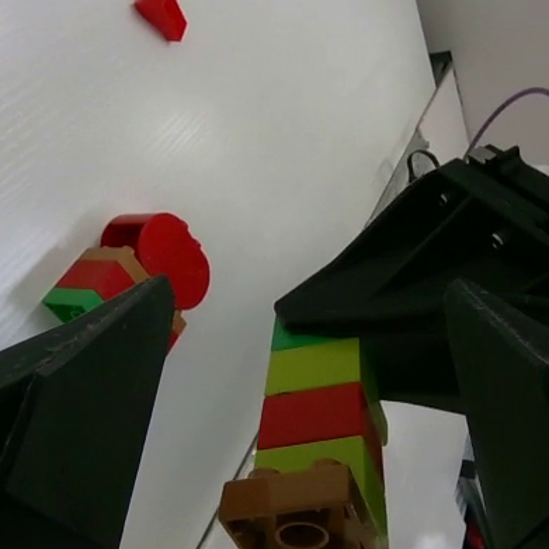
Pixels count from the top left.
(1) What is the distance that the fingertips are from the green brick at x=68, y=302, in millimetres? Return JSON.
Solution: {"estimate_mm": 169}
